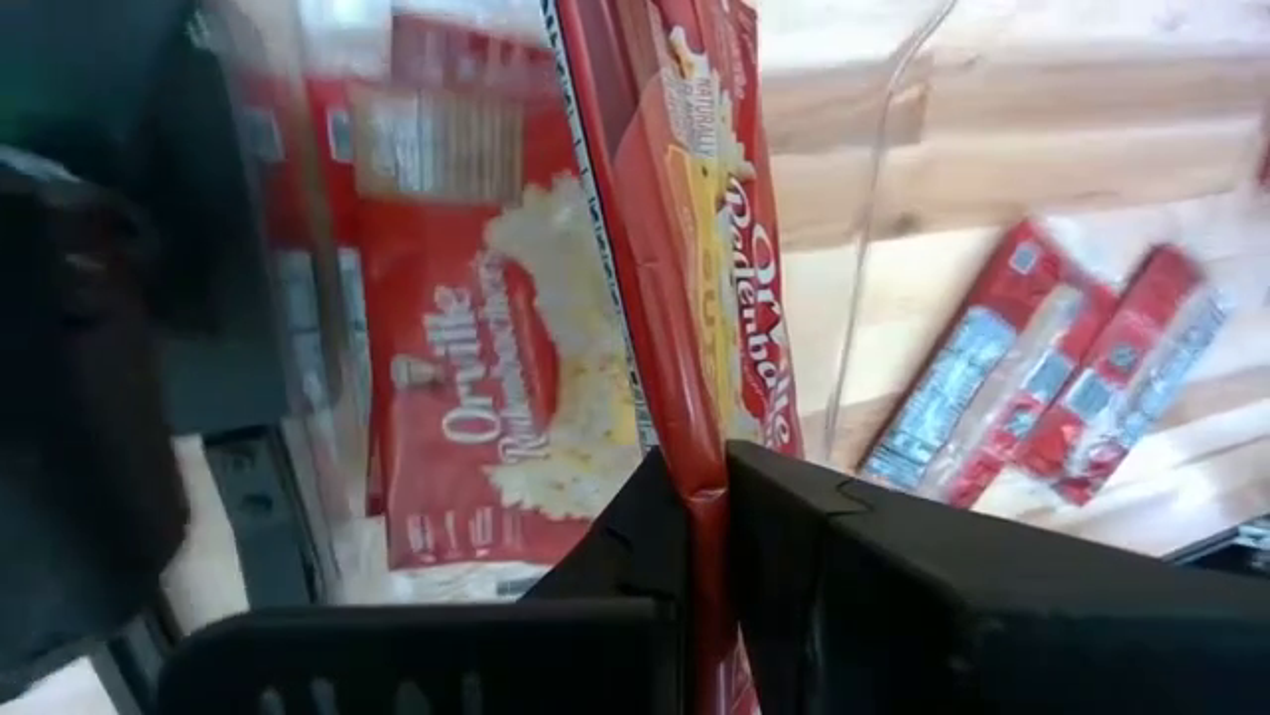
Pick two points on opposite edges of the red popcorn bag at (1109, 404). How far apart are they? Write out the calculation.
Physical size ≈ 17.3 cm
Endpoints: (1053, 488), (1200, 268)
Apparent size = √((1200 − 1053)² + (488 − 268)²) = 265 px
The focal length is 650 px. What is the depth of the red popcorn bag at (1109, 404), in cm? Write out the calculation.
Depth = focal length × physical size ÷ apparent size = 650 × 17.3 ÷ 265 = 42.4 cm
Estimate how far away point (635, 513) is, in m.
0.08
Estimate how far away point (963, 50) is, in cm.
28.9
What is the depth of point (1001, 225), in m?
0.34
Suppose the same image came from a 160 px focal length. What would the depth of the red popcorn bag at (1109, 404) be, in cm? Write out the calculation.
Depth = focal length × physical size ÷ apparent size = 160 × 17.3 ÷ 265 = 10.4 cm
